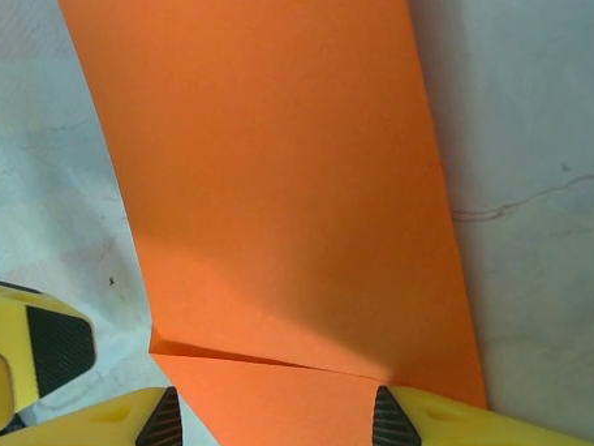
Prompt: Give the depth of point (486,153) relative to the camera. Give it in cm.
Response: About 7.0 centimeters.

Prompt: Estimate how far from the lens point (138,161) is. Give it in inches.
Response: Approximately 5.2 inches.

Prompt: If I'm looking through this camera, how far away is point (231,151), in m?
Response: The depth is 0.102 meters.

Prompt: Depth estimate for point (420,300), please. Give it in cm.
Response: The depth is 8.2 centimeters.

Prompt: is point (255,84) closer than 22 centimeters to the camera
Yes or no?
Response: yes

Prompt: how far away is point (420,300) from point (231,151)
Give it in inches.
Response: ~1.8 inches

